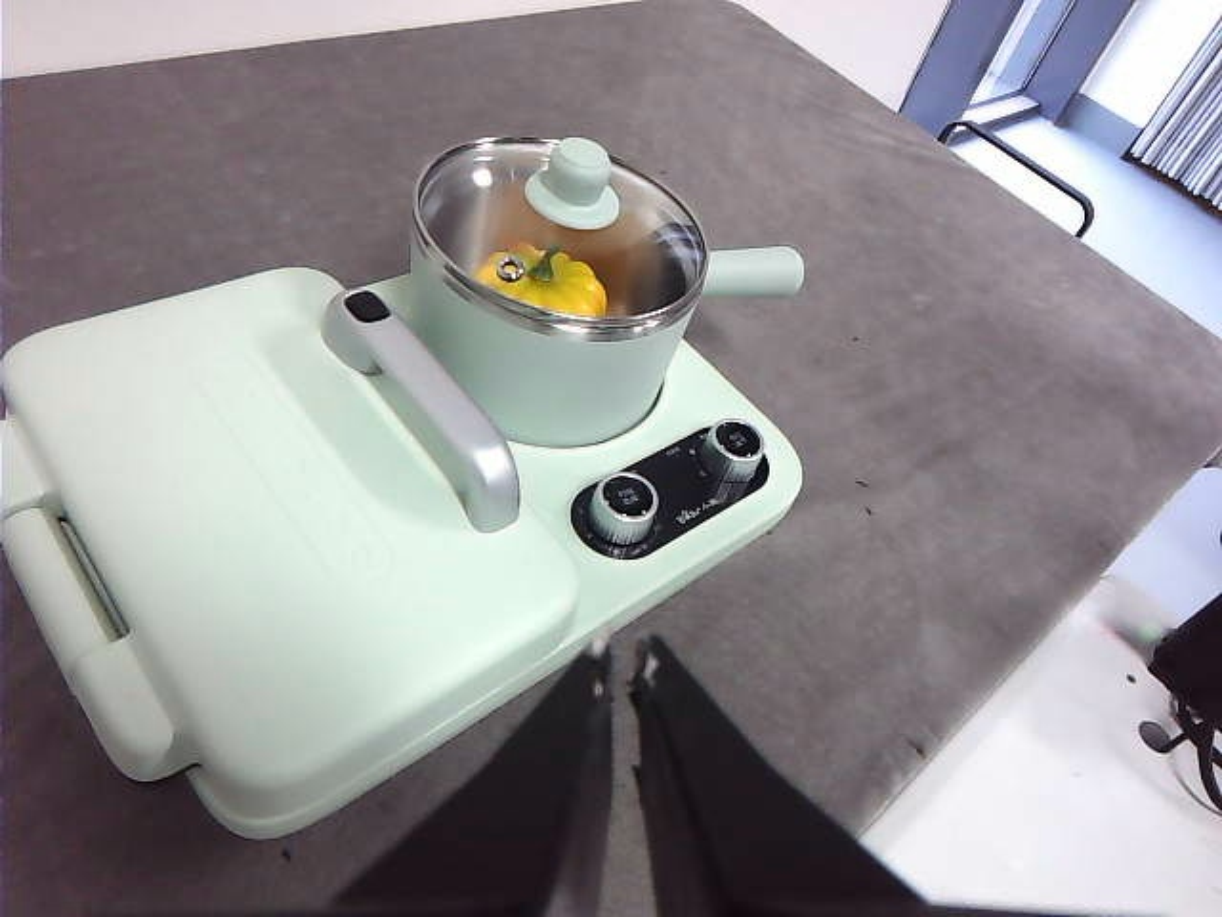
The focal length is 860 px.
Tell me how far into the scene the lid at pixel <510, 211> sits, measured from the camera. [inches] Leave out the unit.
18.5

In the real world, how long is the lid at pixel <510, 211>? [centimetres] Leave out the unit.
15.2

